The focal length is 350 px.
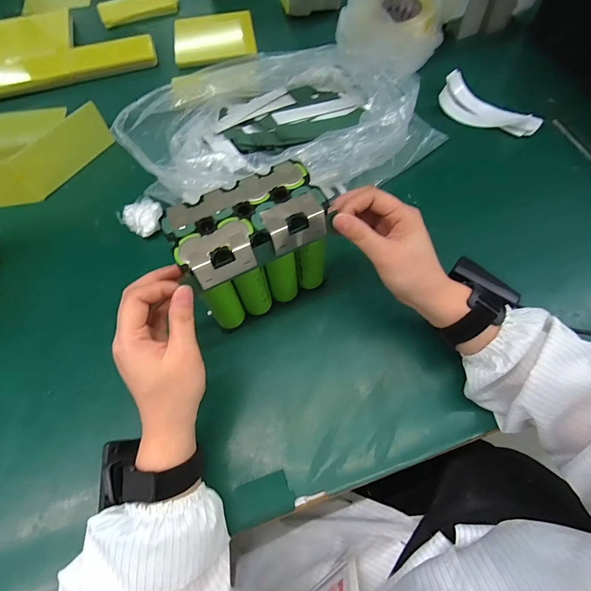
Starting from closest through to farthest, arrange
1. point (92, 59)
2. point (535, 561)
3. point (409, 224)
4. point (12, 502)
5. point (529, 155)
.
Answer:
point (535, 561) → point (409, 224) → point (12, 502) → point (529, 155) → point (92, 59)

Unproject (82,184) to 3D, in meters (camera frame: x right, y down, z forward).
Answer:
(-0.312, -0.163, 0.527)

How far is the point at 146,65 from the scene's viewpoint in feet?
2.10

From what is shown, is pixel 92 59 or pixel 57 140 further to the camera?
pixel 92 59

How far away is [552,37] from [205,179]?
2.598 ft

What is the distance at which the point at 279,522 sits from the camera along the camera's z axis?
16.90 inches

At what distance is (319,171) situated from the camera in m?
0.42

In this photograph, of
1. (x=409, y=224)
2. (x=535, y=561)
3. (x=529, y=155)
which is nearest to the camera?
(x=535, y=561)

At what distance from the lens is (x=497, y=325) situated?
308mm

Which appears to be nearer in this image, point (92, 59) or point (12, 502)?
point (12, 502)

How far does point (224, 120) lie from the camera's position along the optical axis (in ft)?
1.60

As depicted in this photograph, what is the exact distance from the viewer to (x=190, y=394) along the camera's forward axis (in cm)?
29.0

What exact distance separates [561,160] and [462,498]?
47.2 cm

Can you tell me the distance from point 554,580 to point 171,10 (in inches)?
38.74

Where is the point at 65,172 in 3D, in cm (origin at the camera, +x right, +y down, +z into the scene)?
(-33.7, -18.1, 52.7)

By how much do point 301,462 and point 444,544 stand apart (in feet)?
0.46

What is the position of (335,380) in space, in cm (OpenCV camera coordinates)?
(4.4, 9.2, 37.5)

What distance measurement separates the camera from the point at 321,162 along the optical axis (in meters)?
0.42

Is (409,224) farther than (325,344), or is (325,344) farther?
(325,344)

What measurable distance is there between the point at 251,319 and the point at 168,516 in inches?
8.09

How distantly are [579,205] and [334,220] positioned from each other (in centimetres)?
37.4

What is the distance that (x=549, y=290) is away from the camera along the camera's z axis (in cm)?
41.9

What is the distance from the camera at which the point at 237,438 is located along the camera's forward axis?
14.05 inches
